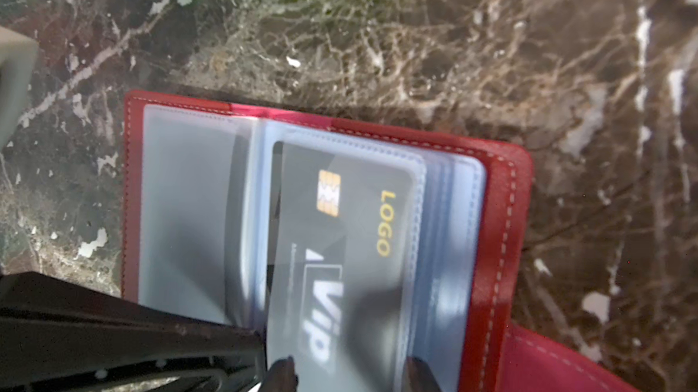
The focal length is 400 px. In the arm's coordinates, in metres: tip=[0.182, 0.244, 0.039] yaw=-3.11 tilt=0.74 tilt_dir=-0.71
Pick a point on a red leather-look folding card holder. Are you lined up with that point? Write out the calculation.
Red leather-look folding card holder: at (500, 215)
Where the gripper would land if it went straight down: (361, 363)
Error right in the image ≈ 0.032 m
Error up in the image ≈ 0.037 m
Image right, in the arm's axes = (cos(yaw), sin(yaw)) = (cos(-3.11), sin(-3.11)) = (-1.000, -0.032)
Image up, in the arm's axes = (-sin(yaw), cos(yaw)) = (0.032, -1.000)
Move = error right × image right + error up × image up = 0.032 × (-1.000, -0.032) + 0.037 × (0.032, -1.000) = (-0.031, -0.038) m
Target = tip + move = (0.182, 0.244) + (-0.031, -0.038) = (0.151, 0.206) m
Length of the move = √((-0.031)² + (-0.038)²) = 0.049 m
Lined up (within 0.02 m)? 0.049 ≥ 0.02, so no
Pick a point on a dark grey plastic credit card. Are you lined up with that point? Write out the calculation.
Dark grey plastic credit card: at (346, 239)
Where the gripper would land if it went straight down: (361, 363)
Error right in the image ≈ -0.004 m
Error up in the image ≈ 0.029 m
Image right, in the arm's axes = (cos(yaw), sin(yaw)) = (cos(-3.11), sin(-3.11)) = (-1.000, -0.032)
Image up, in the arm's axes = (-sin(yaw), cos(yaw)) = (0.032, -1.000)
Move = error right × image right + error up × image up = -0.004 × (-1.000, -0.032) + 0.029 × (0.032, -1.000) = (0.005, -0.029) m
Target = tip + move = (0.182, 0.244) + (0.005, -0.029) = (0.187, 0.215) m
Length of the move = √(0.005² + (-0.029)²) = 0.029 m
Lined up (within 0.02 m)? 0.029 ≥ 0.02, so no
